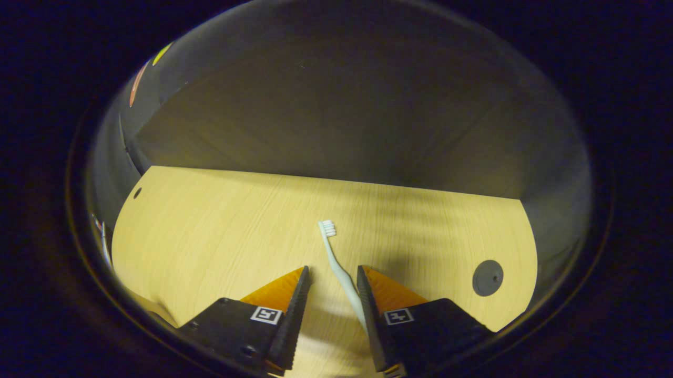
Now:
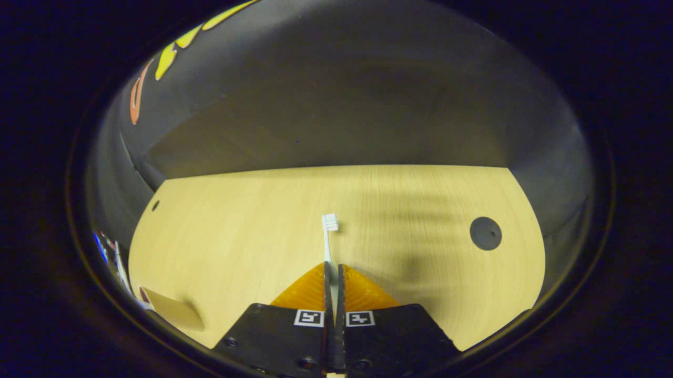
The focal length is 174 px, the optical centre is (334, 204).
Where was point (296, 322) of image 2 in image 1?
on the gripper
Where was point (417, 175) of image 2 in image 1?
[425, 198]
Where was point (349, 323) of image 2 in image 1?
on the gripper
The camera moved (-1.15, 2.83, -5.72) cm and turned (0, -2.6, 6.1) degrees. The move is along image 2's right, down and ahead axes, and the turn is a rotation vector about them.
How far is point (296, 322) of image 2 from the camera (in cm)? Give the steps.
Same point in image 1: it moves with the camera, so can't triangulate
Estimated depth ~ 5.9 cm
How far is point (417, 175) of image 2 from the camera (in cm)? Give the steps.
Same point in image 1: (425, 198)
Lens distortion: too large to triangulate
Estimated depth ~ 22.5 cm
